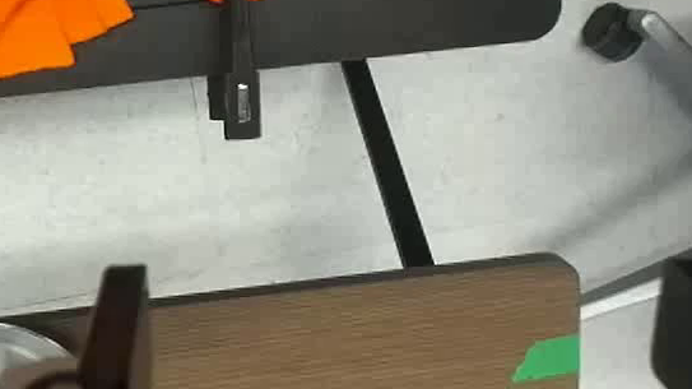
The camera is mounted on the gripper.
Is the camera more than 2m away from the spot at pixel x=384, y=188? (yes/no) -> No.
